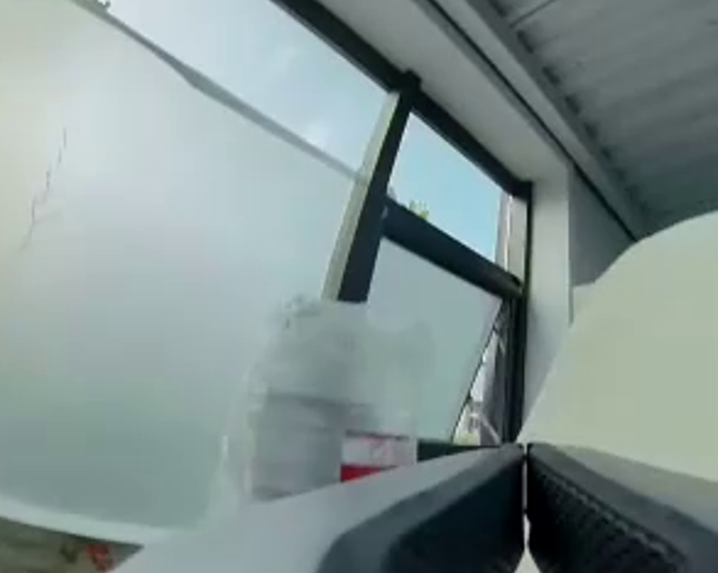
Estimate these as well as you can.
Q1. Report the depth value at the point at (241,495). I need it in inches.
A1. 18 in

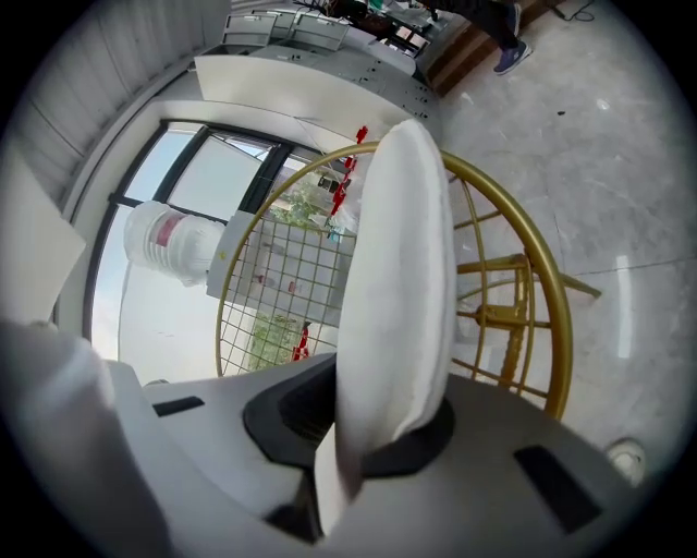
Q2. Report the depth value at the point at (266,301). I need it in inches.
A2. 19 in

